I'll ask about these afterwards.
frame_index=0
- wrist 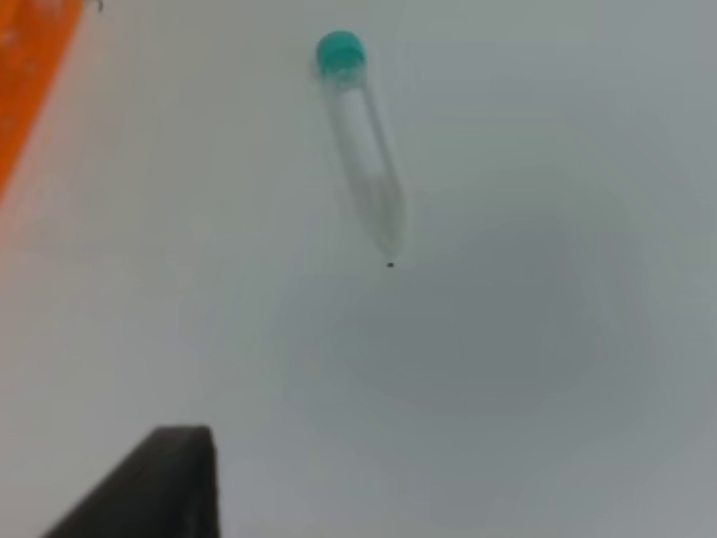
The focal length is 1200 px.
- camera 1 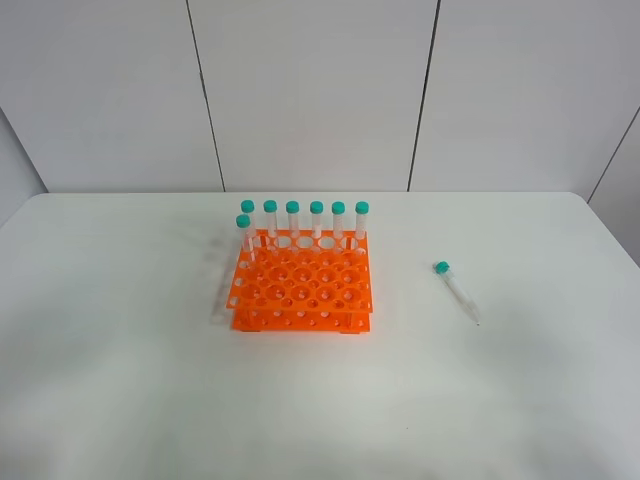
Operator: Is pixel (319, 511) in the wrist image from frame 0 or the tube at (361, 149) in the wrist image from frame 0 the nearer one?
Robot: Of the tube at (361, 149) in the wrist image from frame 0 and pixel (319, 511) in the wrist image from frame 0, the one nearer the lens is pixel (319, 511) in the wrist image from frame 0.
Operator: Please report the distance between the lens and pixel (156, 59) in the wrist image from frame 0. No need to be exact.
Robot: Pixel (156, 59) in the wrist image from frame 0 has a depth from the camera of 55cm.
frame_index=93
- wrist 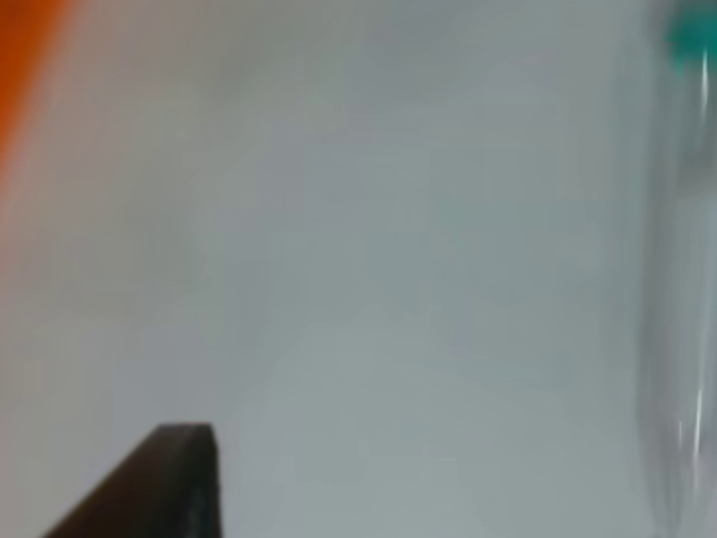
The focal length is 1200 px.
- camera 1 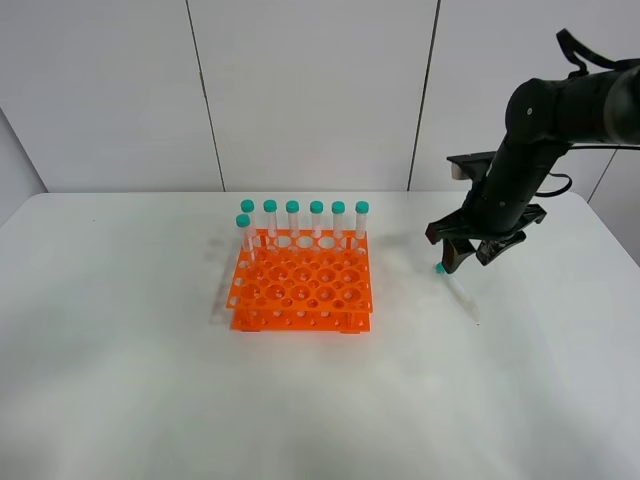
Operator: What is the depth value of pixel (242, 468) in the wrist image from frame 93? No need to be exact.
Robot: Seen from the camera, pixel (242, 468) in the wrist image from frame 93 lies at a depth of 27cm.
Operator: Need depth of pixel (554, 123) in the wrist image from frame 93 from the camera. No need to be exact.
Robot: The camera is separated from pixel (554, 123) in the wrist image from frame 93 by 25cm.
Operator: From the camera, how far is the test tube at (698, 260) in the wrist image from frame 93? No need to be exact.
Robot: The test tube at (698, 260) in the wrist image from frame 93 has a depth from the camera of 25cm.
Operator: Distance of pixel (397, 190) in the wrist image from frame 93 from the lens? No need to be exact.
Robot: Looking through the camera, pixel (397, 190) in the wrist image from frame 93 is about 25cm away.
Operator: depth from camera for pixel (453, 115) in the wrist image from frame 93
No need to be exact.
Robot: From the look of it, pixel (453, 115) in the wrist image from frame 93 is 25cm from the camera.
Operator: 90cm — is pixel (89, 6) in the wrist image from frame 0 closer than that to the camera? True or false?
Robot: true
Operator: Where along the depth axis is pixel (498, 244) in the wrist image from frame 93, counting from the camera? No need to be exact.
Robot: Pixel (498, 244) in the wrist image from frame 93 appears at a camera distance of 25cm.
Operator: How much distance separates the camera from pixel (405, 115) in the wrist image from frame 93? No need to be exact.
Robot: From where the picture was taken, pixel (405, 115) in the wrist image from frame 93 is about 25cm away.
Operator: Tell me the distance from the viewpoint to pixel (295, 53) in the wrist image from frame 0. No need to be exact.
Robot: Seen from the camera, pixel (295, 53) in the wrist image from frame 0 lies at a depth of 55cm.
